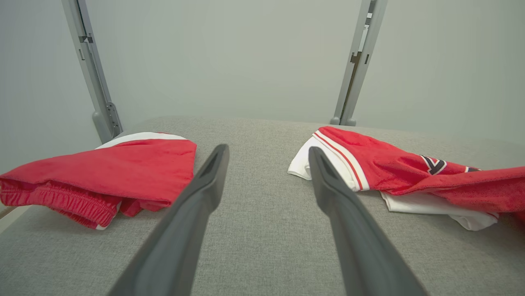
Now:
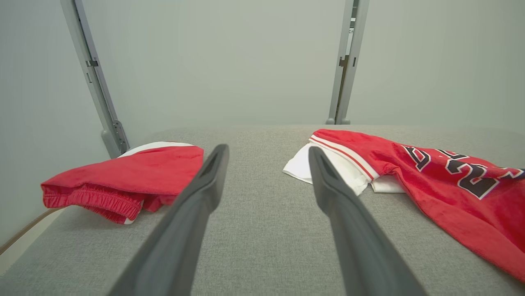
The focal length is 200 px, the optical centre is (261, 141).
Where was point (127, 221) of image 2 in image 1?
[98, 227]
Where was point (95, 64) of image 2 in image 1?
[89, 40]
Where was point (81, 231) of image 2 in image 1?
[47, 233]
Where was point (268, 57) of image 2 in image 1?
[275, 47]
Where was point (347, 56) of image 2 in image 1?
[359, 52]
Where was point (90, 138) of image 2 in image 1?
[79, 120]
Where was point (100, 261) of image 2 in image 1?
[62, 274]
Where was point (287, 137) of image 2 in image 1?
[291, 136]
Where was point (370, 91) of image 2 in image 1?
[381, 91]
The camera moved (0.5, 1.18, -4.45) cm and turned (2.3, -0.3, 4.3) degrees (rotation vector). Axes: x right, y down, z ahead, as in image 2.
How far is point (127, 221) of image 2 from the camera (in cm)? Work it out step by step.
Same point in image 1: (98, 227)
Lens distortion: too large to triangulate
Depth ~ 25.2 cm
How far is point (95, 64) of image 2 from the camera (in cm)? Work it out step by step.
Same point in image 1: (89, 40)
Lens distortion: too large to triangulate
Depth ~ 78.4 cm
